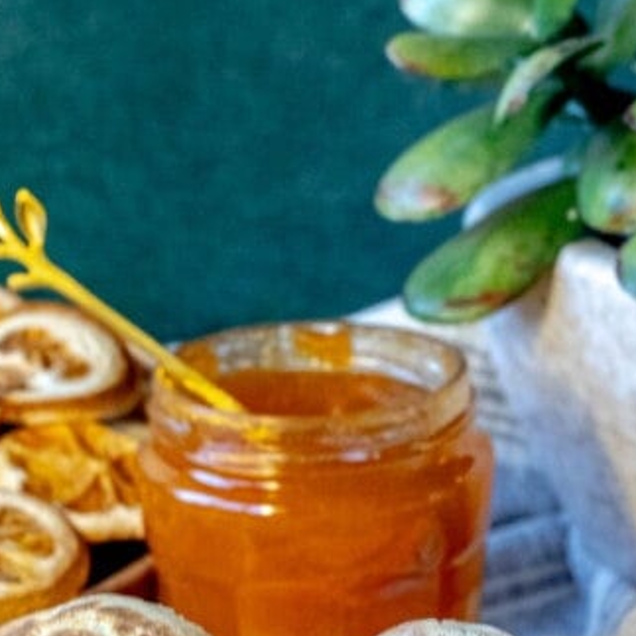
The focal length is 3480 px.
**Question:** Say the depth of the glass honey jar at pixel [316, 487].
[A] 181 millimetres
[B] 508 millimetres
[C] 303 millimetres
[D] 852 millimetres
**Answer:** D

